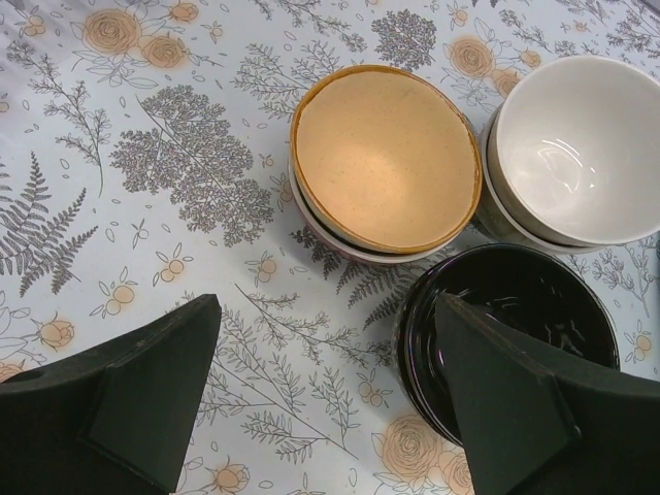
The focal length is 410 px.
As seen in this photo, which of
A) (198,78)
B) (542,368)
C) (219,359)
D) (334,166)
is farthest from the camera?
(198,78)

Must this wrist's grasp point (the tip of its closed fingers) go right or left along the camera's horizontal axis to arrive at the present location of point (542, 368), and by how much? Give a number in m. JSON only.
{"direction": "right", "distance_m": 0.043}

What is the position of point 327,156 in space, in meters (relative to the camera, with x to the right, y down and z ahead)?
(-0.002, -0.053, 0.223)

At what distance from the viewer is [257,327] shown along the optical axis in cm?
26.7

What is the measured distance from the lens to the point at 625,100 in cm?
24.8

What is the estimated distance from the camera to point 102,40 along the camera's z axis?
295 millimetres

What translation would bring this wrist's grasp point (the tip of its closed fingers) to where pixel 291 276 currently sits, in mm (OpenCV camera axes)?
(-25, -2, 129)

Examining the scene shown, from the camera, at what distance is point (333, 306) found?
10.95 inches

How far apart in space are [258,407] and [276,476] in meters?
0.04

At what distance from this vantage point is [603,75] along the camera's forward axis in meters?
0.24

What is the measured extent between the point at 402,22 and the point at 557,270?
246mm

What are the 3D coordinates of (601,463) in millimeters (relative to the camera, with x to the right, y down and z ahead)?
(41, 32, 60)

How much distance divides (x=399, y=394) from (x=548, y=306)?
0.11 meters

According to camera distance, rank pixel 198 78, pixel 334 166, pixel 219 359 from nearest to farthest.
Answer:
pixel 334 166, pixel 219 359, pixel 198 78

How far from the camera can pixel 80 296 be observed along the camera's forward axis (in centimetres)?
25.4

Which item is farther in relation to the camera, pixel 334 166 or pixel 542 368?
pixel 334 166

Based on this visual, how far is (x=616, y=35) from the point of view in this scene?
0.38 m

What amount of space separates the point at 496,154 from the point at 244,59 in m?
0.20

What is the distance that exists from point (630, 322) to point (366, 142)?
254mm

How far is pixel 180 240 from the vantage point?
0.27 metres

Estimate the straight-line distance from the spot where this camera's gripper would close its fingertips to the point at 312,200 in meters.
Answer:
0.07

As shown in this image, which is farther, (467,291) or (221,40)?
(221,40)

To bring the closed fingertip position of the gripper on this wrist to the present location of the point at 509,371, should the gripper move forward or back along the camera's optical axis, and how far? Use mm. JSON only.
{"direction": "back", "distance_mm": 62}

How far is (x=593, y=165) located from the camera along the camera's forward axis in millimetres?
273

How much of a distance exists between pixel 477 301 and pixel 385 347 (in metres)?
0.07

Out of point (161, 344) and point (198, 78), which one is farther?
point (198, 78)

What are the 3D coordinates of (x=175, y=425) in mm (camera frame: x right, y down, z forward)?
(-41, 47, 108)
